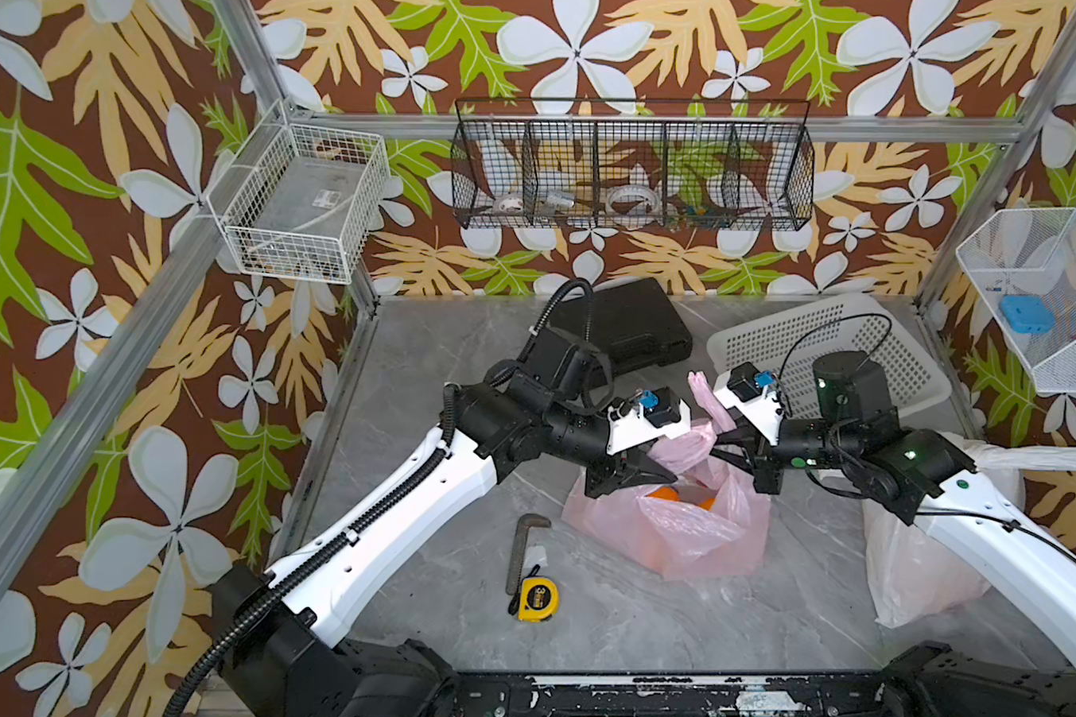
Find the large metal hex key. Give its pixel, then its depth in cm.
(525, 522), 91.9 cm
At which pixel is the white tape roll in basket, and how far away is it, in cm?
(625, 198), 100.1 cm
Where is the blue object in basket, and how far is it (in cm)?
(1025, 313), 84.2 cm
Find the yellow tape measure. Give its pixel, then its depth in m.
(536, 598), 0.826 m
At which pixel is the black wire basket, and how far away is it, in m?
(530, 163), 0.981 m
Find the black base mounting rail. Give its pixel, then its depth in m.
(712, 707), 0.768 m
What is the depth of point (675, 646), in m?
0.813
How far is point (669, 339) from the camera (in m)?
1.082
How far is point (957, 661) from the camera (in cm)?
63.2
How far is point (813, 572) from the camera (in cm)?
87.7
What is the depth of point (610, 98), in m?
0.927
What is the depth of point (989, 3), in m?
0.825
